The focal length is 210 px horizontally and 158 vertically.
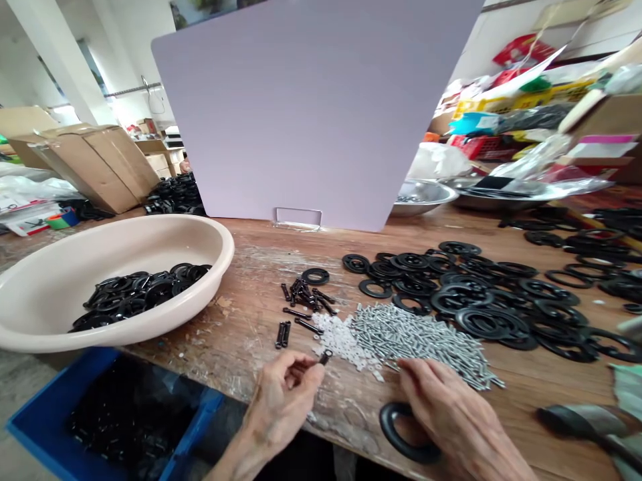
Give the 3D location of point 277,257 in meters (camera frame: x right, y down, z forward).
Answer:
(-0.112, 0.060, 0.546)

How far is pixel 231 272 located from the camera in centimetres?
47.1

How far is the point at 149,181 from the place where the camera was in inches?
29.47

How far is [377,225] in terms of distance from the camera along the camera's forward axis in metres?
0.692

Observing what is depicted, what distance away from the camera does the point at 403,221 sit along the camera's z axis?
2.665 ft

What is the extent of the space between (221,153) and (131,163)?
0.511 meters

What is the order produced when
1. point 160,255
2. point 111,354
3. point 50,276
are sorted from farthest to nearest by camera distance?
point 111,354 → point 160,255 → point 50,276

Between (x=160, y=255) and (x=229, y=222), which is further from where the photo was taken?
(x=229, y=222)

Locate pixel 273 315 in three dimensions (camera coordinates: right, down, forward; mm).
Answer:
(-86, 186, 385)

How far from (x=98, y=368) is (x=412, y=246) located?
52.17 inches

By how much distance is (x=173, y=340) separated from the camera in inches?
11.86

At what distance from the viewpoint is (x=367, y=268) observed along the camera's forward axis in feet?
1.759

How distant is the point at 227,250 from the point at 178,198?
680mm

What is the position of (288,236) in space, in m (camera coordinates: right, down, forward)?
(-0.098, -0.016, 0.644)

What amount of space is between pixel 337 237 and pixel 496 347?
392 millimetres

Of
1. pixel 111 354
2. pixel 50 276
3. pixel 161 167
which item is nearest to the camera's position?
pixel 50 276

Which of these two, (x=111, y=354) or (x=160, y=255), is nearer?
(x=160, y=255)

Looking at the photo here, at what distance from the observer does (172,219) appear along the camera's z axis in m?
0.409

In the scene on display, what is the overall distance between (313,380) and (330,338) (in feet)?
0.404

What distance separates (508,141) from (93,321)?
2007mm

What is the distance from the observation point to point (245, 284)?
1.448 ft

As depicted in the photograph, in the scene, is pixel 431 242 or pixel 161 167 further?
pixel 161 167

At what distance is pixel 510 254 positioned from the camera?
0.684 metres
